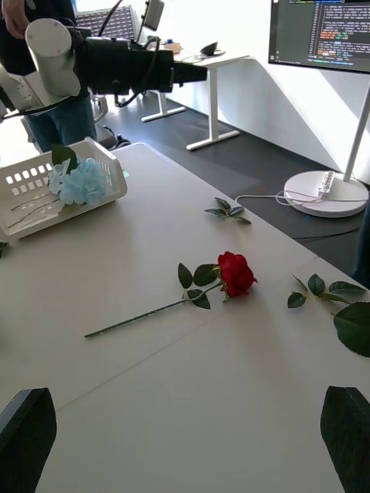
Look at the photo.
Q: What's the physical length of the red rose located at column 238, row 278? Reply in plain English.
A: Lengthwise, the red rose located at column 238, row 278 comes in at around 3.5 inches.
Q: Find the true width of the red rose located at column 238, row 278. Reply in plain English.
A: The span of the red rose located at column 238, row 278 from edge to edge is 2.1 inches.
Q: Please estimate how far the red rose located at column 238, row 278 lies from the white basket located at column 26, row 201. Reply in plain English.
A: A straight line from the red rose located at column 238, row 278 to the white basket located at column 26, row 201 would be 29.0 inches long.
